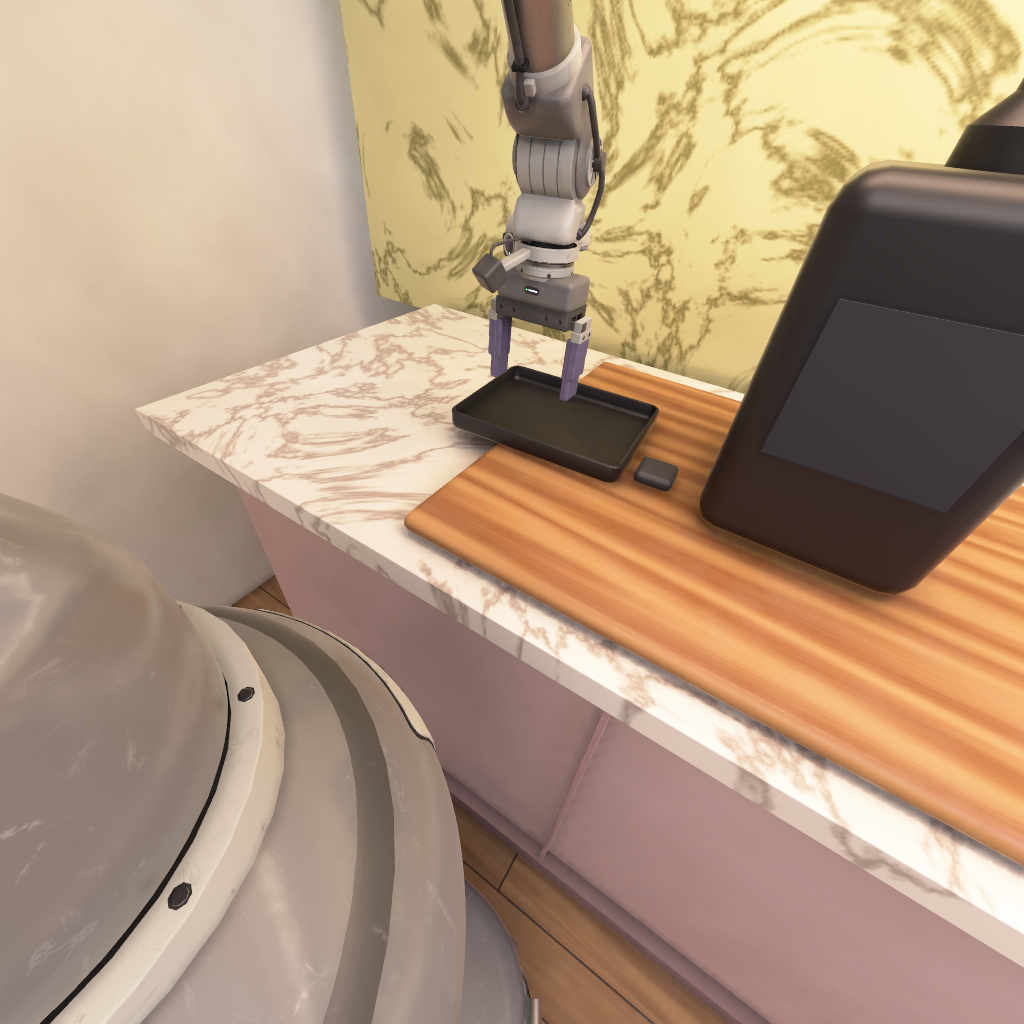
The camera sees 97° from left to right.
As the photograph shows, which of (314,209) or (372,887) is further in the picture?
(314,209)

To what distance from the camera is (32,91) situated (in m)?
0.73

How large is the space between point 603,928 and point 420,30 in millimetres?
1859

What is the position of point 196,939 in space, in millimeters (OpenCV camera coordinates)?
(-91, 124, 129)

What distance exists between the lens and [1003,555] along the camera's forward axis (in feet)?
1.72

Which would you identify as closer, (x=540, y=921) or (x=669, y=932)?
(x=669, y=932)

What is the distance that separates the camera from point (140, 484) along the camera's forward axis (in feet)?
3.62

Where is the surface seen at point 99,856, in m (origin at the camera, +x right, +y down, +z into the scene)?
(-0.097, 0.081, 0.104)

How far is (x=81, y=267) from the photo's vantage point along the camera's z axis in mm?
863

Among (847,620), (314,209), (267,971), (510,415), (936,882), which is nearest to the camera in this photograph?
(267,971)

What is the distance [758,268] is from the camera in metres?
0.78

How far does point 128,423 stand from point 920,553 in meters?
1.43

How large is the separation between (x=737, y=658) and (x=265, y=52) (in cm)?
146.6

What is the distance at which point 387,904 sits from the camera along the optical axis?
6.59 inches

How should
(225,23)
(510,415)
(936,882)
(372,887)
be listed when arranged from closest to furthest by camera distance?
(372,887) < (936,882) < (510,415) < (225,23)

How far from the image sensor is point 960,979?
45.8cm

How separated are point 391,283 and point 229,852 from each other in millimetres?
1355

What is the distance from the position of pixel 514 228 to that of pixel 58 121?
92.4 cm

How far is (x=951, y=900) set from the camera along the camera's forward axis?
1.007 feet

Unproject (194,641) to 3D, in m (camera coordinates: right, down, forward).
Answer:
(-0.107, 0.044, 0.150)

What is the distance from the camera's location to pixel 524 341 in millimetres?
996

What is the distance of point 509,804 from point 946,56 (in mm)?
1389

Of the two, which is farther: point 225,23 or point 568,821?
point 225,23
